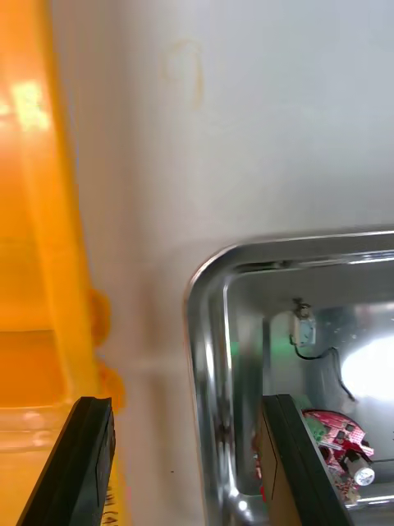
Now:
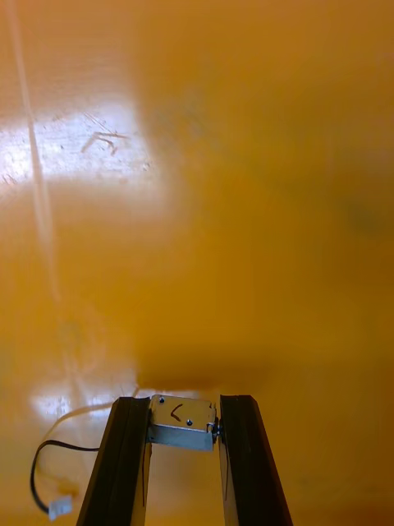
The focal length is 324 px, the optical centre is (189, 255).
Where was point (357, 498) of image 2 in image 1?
[0, 250]
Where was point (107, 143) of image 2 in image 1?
out of view
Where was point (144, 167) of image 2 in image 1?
out of view
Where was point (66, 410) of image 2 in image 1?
out of view
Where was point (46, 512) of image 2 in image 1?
out of view
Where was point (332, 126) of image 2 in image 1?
out of view
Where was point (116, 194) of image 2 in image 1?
out of view
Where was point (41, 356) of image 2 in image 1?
out of view
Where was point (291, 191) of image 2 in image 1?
out of view
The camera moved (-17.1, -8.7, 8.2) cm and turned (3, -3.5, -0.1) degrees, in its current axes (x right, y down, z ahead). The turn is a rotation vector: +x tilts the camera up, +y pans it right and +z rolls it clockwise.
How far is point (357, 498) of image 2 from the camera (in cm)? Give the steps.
In image 1: (0, 250)
Lens distortion: small
Without the rotation = (0, 250) rotated by (-3, 3.5, 0.1) degrees = (26, 267)
Parallax in x = 26 − 357 = -331 px
Pixels from centre = 26 − 189 = -163 px
Depth = (focal length × move right − pixels from centre × move ahead) ÷ parallax = (324 × (-17.1) − (-163) × 8.2) ÷ (-331) = (-5540.4 − (-1336.6)) ÷ (-331) = -4203.8 ÷ (-331) = 12.7 cm
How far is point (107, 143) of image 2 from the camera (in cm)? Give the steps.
In image 1: out of view, so can't triangulate
Estimated depth ≈ 9.4 cm
